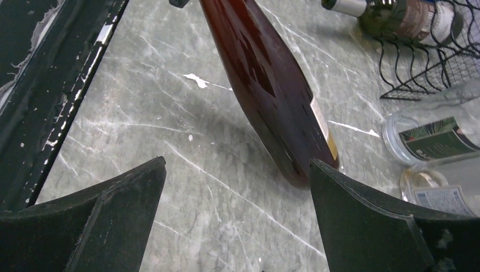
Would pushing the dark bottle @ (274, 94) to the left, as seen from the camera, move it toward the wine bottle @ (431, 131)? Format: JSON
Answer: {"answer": "no"}
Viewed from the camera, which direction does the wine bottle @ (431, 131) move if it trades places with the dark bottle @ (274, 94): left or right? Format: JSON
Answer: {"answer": "left"}
